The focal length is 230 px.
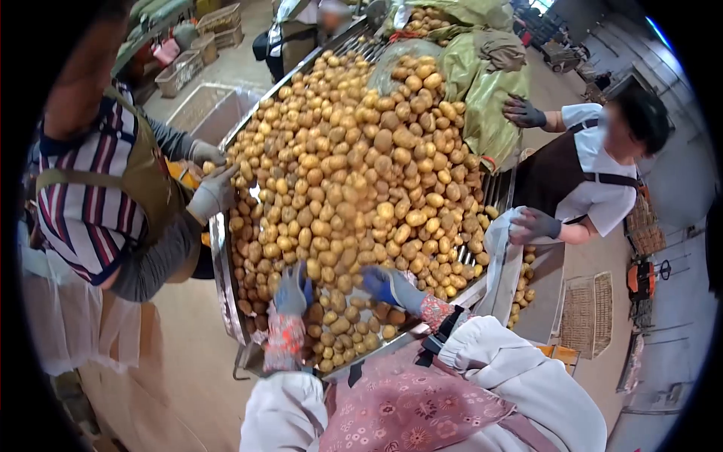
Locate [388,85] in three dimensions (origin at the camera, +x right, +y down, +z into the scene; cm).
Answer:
(4.8, -44.4, 56.0)

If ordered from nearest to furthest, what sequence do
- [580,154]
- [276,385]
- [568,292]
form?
[276,385]
[580,154]
[568,292]

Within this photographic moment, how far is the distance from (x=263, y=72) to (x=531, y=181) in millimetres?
2349

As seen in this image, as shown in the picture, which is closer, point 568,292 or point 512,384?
point 512,384

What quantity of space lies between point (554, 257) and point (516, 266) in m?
0.475

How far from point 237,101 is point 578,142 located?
146.5cm

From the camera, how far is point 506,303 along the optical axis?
574mm

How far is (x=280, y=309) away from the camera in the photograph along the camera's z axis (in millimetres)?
465

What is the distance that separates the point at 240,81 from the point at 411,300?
2.473m

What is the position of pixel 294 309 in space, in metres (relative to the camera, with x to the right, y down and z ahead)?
(-0.165, 0.151, 0.461)

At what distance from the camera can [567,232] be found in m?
0.550

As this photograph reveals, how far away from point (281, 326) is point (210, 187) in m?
0.330

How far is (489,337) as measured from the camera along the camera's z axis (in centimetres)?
33.8

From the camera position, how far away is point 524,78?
50.3cm

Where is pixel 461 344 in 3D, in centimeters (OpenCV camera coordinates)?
(16.4, 19.2, 37.0)

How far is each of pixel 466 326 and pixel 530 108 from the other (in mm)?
664

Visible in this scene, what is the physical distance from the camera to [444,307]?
42.5 centimetres

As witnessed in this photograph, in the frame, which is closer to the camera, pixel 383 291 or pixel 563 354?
pixel 383 291

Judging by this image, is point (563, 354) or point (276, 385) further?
point (563, 354)

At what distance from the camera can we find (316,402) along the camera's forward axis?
0.326 m

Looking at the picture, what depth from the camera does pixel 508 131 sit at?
1.796 feet

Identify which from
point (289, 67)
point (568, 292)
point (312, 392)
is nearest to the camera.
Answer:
point (312, 392)

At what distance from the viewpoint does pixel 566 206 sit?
0.609m
